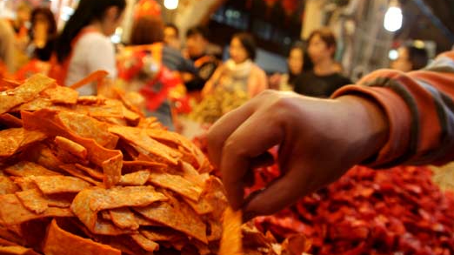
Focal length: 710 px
> I'd like the distance from the camera to the shirt cuff located at (393, 118).
0.59m
